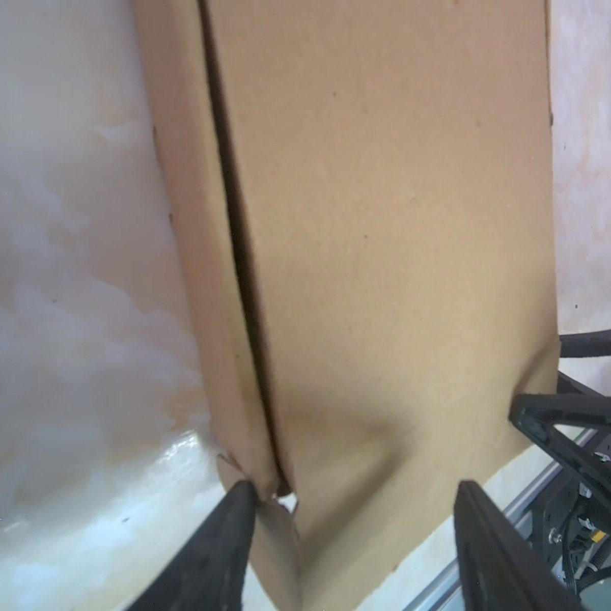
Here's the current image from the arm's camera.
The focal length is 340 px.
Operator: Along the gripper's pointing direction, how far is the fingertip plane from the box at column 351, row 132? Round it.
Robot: Around 0.04 metres to go.
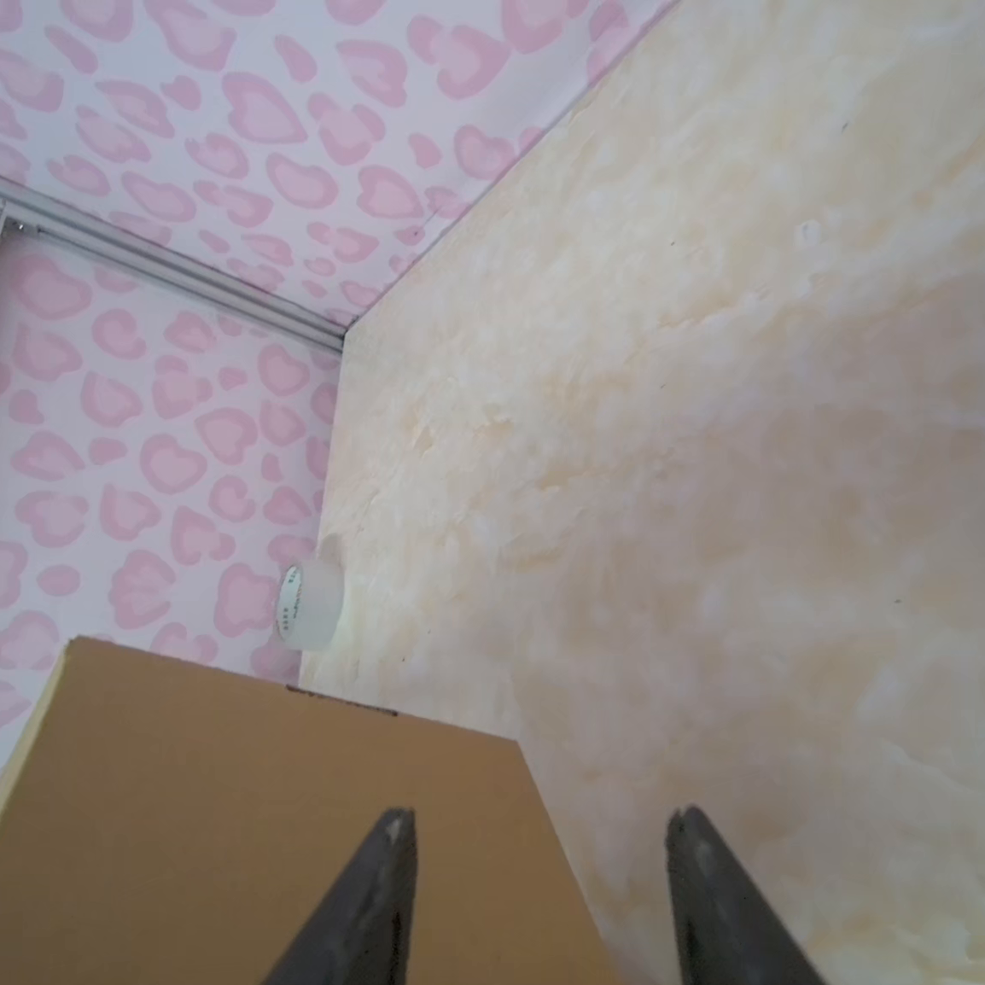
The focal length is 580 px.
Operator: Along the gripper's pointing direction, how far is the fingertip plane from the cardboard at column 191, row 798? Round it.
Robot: Around 0.04 metres to go.
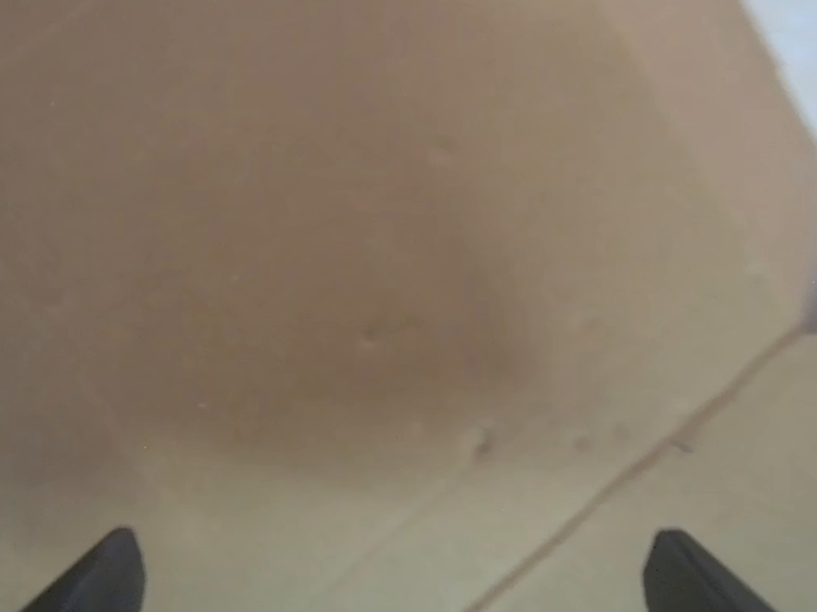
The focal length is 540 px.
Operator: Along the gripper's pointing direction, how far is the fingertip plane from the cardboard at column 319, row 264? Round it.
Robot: Around 0.06 metres to go.
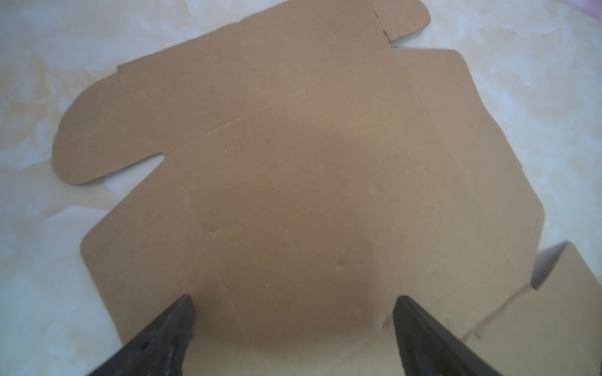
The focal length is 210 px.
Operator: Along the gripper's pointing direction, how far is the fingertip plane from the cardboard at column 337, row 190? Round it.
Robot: Around 0.04 metres to go.
